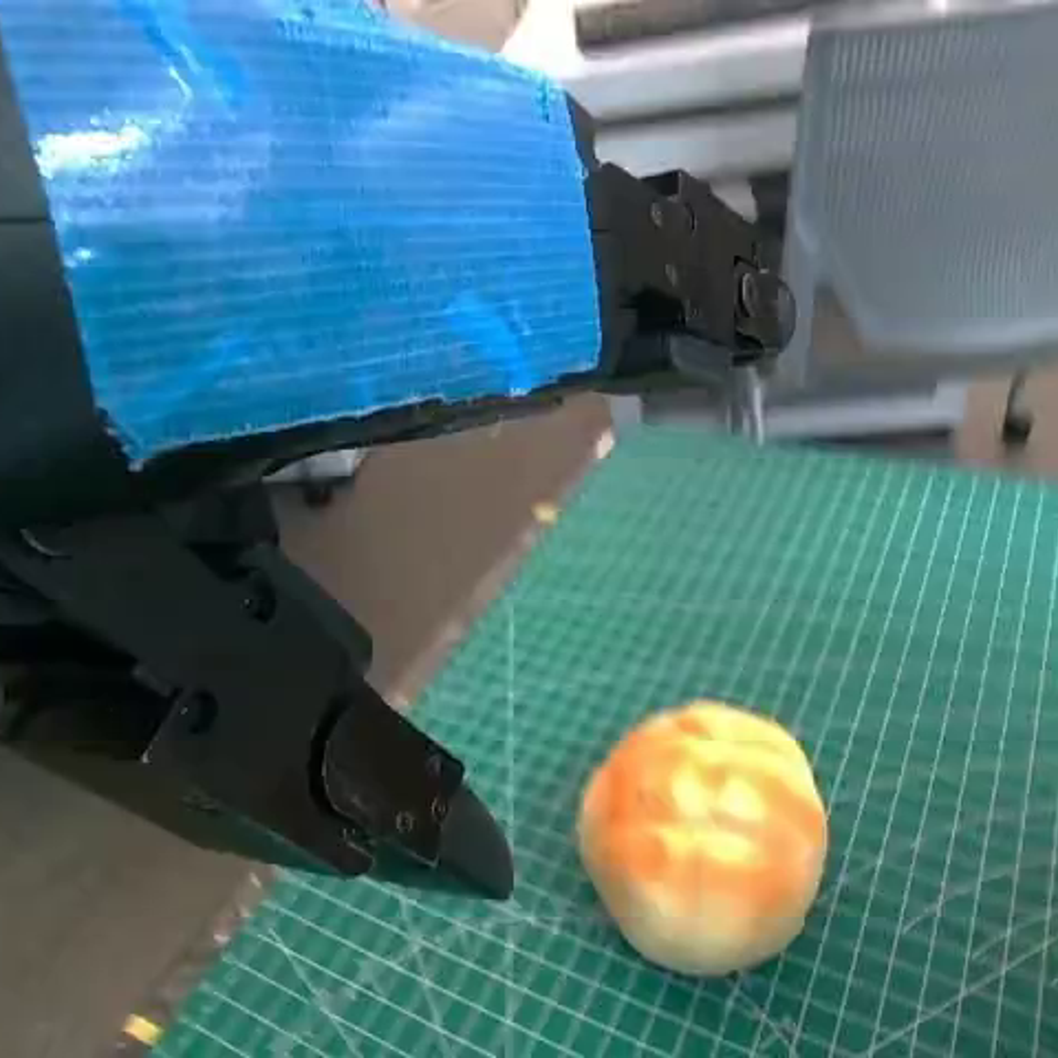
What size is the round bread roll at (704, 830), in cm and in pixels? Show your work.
Real size ≈ 7.5 cm
Edge pixels: (651, 717), (765, 958)
Size in pixels = √((765 − 651)² + (958 − 717)²) = 267 px
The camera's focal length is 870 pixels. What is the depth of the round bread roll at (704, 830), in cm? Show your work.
Distance = focal length × real size ÷ size in pixels = 870 × 7.5 ÷ 267 = 24.4 cm
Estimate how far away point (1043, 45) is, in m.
0.738
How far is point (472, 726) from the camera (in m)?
0.331
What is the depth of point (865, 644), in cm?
33.6
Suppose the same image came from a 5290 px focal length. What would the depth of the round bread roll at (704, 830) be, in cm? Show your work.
Distance = focal length × real size ÷ size in pixels = 5290 × 7.5 ÷ 267 = 148.6 cm
